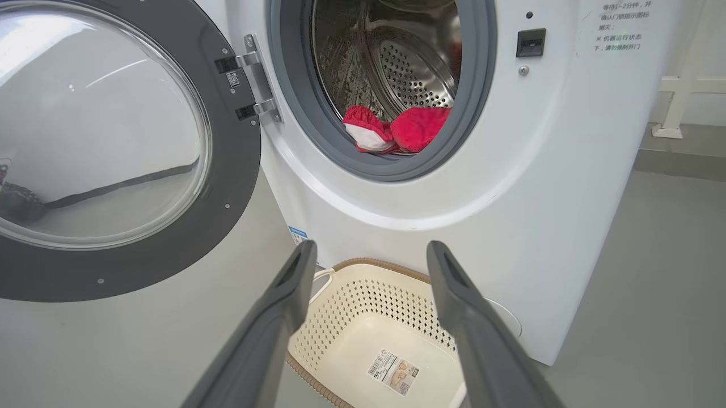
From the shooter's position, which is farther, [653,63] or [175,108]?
[175,108]

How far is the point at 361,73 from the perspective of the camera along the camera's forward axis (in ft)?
2.29

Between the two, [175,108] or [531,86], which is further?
[175,108]

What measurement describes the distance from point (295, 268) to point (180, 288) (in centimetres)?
91.0

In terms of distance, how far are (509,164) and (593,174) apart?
0.08 metres

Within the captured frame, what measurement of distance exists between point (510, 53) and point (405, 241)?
11.32 inches

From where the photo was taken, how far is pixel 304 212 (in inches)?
24.09

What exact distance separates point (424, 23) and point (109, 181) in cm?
68.4

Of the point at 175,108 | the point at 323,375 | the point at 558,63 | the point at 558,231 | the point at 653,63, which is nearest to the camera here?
the point at 653,63

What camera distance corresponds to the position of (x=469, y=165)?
341 millimetres

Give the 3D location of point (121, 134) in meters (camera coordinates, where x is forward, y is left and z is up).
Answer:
(0.404, 0.361, 0.141)

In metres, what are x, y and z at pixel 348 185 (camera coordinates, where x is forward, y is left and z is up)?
(0.500, 0.025, 0.076)

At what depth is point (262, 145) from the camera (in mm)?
568

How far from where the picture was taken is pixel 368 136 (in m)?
0.48

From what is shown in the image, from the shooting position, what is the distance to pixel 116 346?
67.7cm

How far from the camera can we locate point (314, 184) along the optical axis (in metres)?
0.54

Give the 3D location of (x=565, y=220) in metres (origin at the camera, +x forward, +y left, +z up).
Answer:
(0.289, -0.215, 0.008)

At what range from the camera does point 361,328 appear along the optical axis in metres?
0.59

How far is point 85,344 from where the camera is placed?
69.6 centimetres

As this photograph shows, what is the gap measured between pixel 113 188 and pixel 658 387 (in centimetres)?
89.4

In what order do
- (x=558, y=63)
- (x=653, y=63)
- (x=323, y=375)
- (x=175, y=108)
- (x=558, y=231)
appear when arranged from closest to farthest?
(x=653, y=63), (x=558, y=63), (x=558, y=231), (x=175, y=108), (x=323, y=375)

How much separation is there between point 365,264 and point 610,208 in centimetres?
37.7

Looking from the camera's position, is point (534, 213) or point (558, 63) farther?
point (534, 213)
